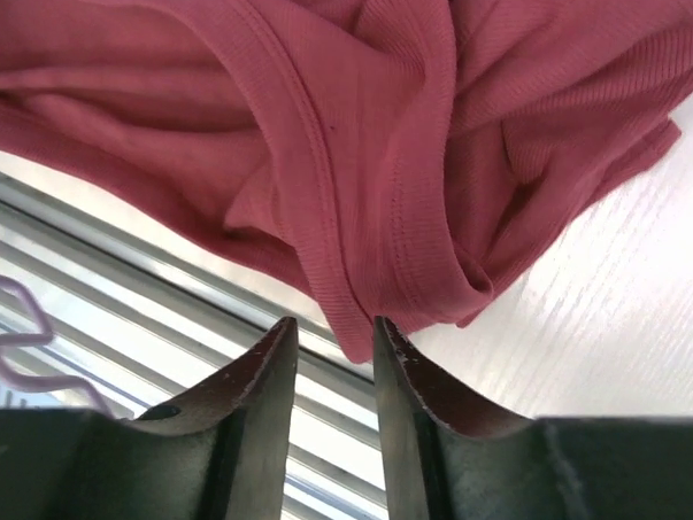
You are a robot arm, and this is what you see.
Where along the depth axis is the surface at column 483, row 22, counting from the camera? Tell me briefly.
The depth of the surface at column 483, row 22 is 130mm.
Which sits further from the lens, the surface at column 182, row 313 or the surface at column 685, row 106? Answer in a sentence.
Looking at the surface at column 685, row 106 and the surface at column 182, row 313, the one further back is the surface at column 182, row 313.
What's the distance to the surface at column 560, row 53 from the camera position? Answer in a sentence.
Relative to the camera, the surface at column 560, row 53 sits at a depth of 129mm.
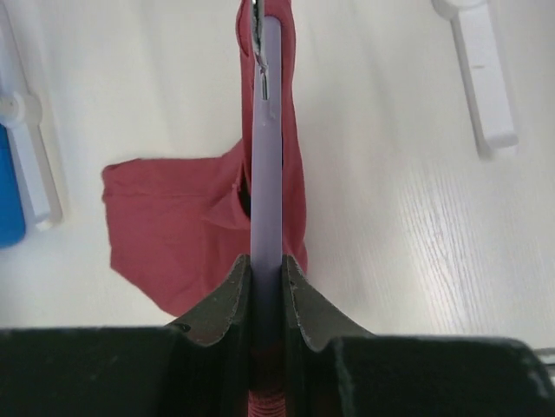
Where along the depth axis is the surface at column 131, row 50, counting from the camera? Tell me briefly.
The depth of the surface at column 131, row 50 is 472mm.
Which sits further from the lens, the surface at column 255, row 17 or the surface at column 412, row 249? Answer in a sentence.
Looking at the surface at column 412, row 249 and the surface at column 255, row 17, the one further back is the surface at column 412, row 249.
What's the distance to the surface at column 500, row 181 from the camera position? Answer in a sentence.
Relative to the camera, the surface at column 500, row 181 sits at a depth of 363mm.
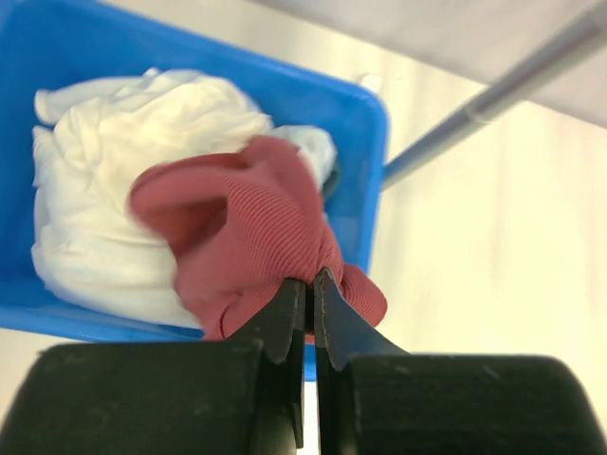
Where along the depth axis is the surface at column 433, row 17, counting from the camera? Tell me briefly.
The depth of the surface at column 433, row 17 is 517mm.
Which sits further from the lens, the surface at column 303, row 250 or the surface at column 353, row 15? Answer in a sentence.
Looking at the surface at column 353, row 15 and the surface at column 303, row 250, the one further back is the surface at column 353, row 15.
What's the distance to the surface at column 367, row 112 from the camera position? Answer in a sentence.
Relative to the camera, the surface at column 367, row 112 sits at a depth of 411mm.
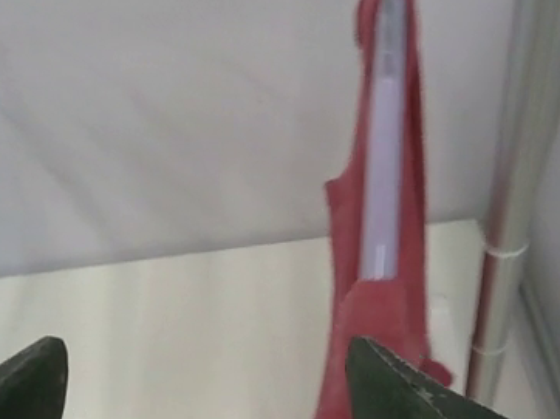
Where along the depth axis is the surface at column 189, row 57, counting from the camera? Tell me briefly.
The depth of the surface at column 189, row 57 is 608mm.
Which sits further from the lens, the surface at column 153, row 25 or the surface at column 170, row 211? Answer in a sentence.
Looking at the surface at column 170, row 211 and the surface at column 153, row 25, the one further back is the surface at column 170, row 211.
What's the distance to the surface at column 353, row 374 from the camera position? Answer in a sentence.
Relative to the camera, the surface at column 353, row 374 sits at a depth of 140mm.
